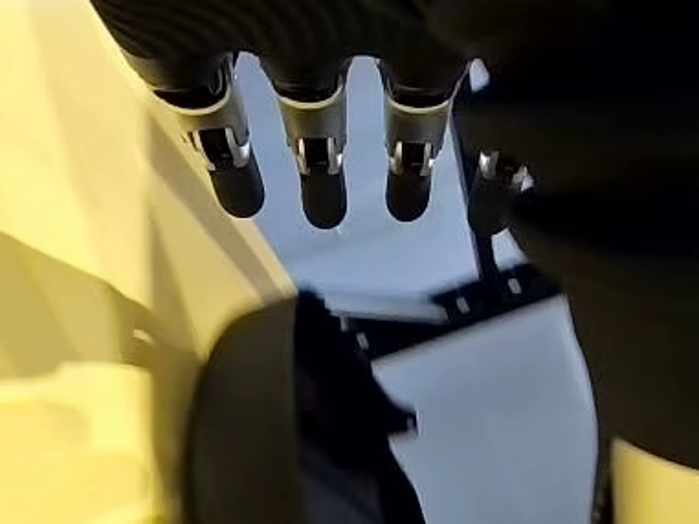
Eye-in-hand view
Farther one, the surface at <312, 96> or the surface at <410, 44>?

It would be the surface at <312, 96>.

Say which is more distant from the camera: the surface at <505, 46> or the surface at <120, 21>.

The surface at <120, 21>.

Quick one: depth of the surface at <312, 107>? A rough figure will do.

Around 162 mm.

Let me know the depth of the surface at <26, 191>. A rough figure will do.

Maybe 171 mm.

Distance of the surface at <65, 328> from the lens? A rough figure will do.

Depth: 160 mm.

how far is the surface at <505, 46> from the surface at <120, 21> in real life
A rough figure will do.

About 64 mm, straight-line.

